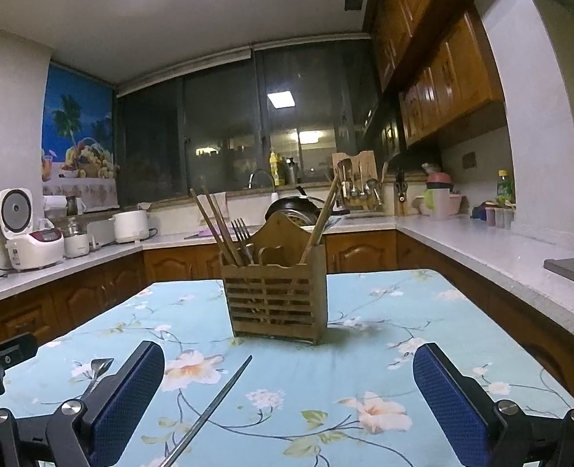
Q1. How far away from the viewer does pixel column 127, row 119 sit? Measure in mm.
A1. approximately 2321 mm

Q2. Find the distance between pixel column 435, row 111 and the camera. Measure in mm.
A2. approximately 1304 mm

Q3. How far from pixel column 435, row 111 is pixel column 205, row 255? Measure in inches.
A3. approximately 56.1 in

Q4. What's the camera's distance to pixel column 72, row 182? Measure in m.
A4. approximately 1.779 m

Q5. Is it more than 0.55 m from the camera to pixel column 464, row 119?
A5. yes

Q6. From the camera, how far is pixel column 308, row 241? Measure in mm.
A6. approximately 426 mm

